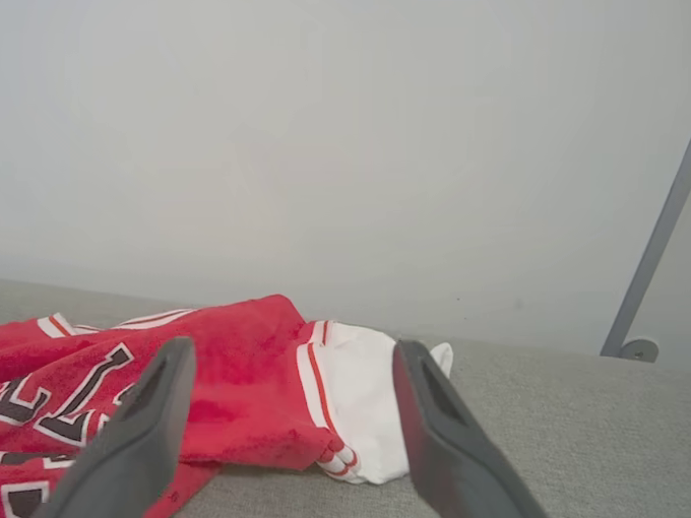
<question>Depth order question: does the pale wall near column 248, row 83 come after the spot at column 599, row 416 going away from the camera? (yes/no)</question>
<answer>Yes.</answer>
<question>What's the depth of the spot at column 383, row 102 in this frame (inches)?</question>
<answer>19.4 in.</answer>
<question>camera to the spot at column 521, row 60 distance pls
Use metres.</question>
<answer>0.474 m.</answer>
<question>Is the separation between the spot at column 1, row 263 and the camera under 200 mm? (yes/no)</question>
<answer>No.</answer>
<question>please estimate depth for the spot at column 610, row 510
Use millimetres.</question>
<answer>262 mm.</answer>
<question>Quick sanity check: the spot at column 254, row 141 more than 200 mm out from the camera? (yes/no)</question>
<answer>Yes.</answer>
